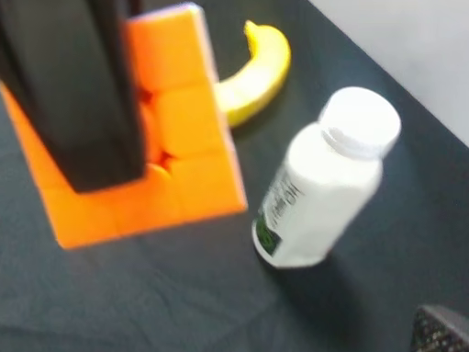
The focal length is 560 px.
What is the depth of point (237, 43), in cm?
54.8
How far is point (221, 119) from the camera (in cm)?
14.5
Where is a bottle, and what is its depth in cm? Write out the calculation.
Location: (323, 189)
Opposite edges: (284, 159), (367, 201)
Size in the image = √((367 − 284)² + (201 − 159)²) = 93 px
True size ≈ 5.6 cm
Distance from the camera = focal length × true size / size in the image = 560 × 5.6 / 93 = 33.7 cm
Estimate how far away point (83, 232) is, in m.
0.15
